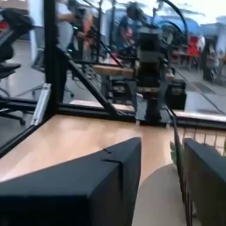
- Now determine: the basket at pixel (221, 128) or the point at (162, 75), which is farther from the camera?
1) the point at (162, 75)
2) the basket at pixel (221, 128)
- 2) the basket at pixel (221, 128)
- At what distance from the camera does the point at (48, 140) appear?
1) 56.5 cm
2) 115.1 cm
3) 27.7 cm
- 1) 56.5 cm
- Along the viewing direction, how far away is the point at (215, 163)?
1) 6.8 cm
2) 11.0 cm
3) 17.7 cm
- 1) 6.8 cm
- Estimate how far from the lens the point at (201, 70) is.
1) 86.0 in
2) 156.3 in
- 2) 156.3 in
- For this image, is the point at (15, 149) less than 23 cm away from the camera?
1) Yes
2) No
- 2) No
